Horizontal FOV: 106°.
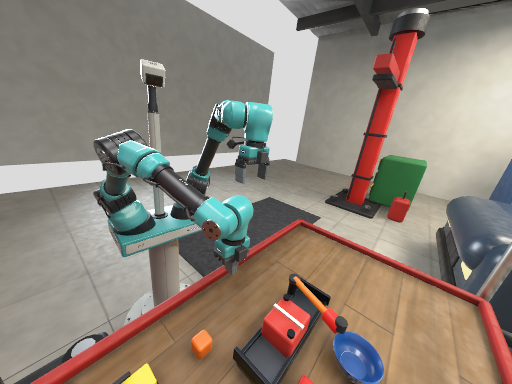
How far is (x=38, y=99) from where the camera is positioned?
4010 millimetres

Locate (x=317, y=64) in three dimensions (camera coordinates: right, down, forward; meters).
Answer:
(2.146, -4.449, 6.717)

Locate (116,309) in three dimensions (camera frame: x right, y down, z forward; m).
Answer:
(-1.035, 0.872, 1.428)

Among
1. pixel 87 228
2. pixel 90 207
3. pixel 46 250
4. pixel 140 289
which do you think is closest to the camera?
pixel 140 289

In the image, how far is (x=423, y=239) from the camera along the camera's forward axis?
2.98 metres

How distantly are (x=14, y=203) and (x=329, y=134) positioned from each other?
7.65 m

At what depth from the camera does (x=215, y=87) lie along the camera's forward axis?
6994 millimetres

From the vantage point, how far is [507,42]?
4.16 m

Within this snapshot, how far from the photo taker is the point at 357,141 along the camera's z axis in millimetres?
6376

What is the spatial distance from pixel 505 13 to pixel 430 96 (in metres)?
1.76

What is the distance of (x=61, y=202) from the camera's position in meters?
2.80

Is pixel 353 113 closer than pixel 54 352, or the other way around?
pixel 54 352

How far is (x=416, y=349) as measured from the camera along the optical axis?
0.53 meters

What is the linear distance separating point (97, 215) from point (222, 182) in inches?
94.27

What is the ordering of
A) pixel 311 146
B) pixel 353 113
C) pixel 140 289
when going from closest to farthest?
1. pixel 140 289
2. pixel 353 113
3. pixel 311 146

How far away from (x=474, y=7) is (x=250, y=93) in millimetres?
6481

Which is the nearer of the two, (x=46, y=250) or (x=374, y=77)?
(x=46, y=250)

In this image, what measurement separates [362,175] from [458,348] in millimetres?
3600

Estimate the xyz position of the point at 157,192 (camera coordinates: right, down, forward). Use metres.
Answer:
(-0.553, 0.003, 1.081)

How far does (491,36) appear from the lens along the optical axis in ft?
14.02

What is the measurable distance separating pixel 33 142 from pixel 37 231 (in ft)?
11.23

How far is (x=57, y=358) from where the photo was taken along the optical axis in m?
1.06

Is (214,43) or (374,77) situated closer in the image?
(374,77)
